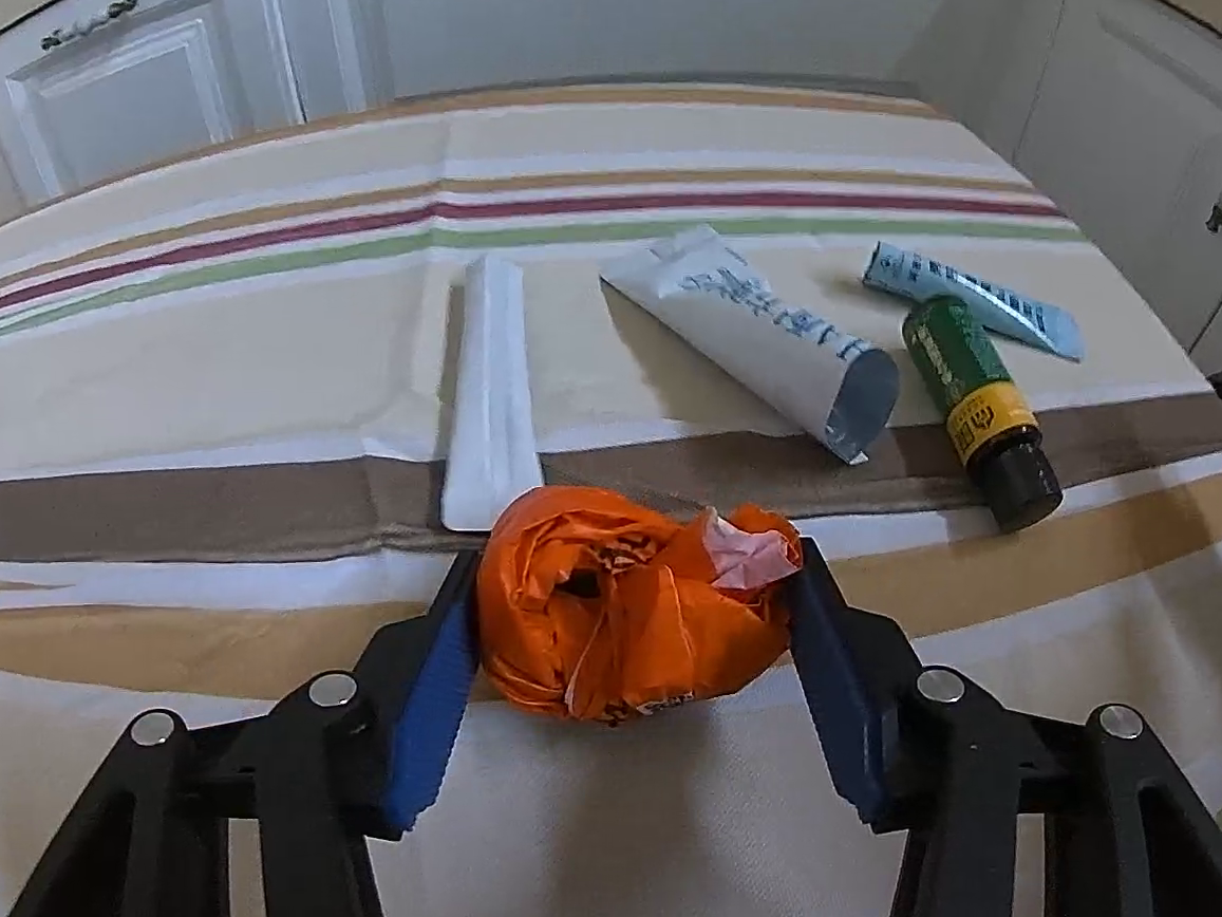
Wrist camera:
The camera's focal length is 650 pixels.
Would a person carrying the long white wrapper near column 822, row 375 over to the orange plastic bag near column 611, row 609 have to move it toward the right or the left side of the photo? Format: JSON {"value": "left"}
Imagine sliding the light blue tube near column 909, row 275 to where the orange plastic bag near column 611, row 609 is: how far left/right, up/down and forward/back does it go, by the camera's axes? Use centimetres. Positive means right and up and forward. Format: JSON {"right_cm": -9.3, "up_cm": -7.2, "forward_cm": -10.1}
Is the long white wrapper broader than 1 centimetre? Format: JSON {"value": true}
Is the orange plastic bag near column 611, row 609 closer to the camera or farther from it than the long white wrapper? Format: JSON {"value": "closer"}
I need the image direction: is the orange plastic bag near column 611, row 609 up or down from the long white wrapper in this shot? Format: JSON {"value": "down"}
